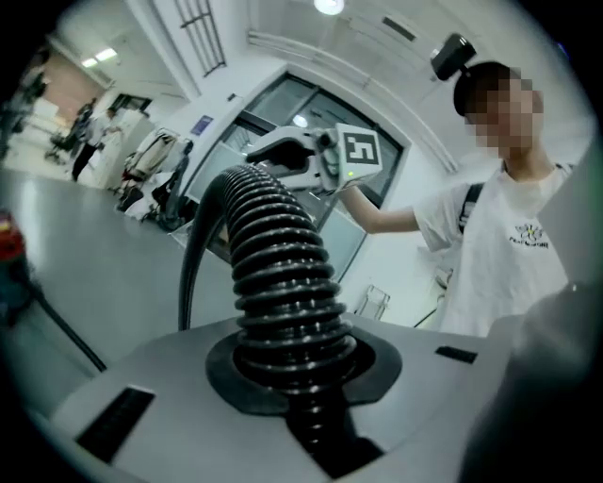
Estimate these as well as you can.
**Question:** Which has the larger depth value, pixel [399, 268] or pixel [184, 188]?
**Answer:** pixel [399, 268]

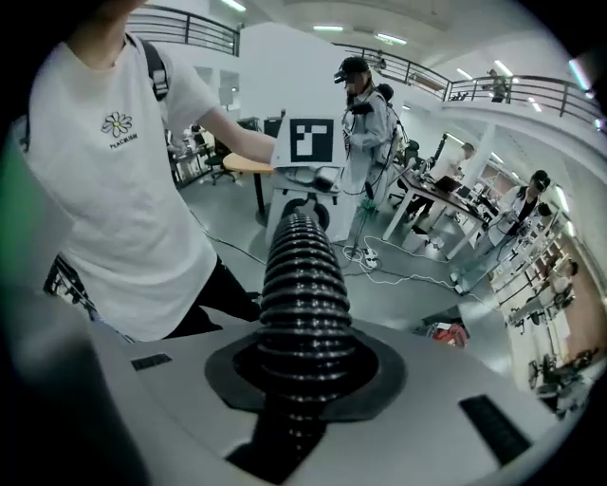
**Question:** Which has the larger depth value, pixel [423, 289] or pixel [351, 153]?
**Answer:** pixel [423, 289]

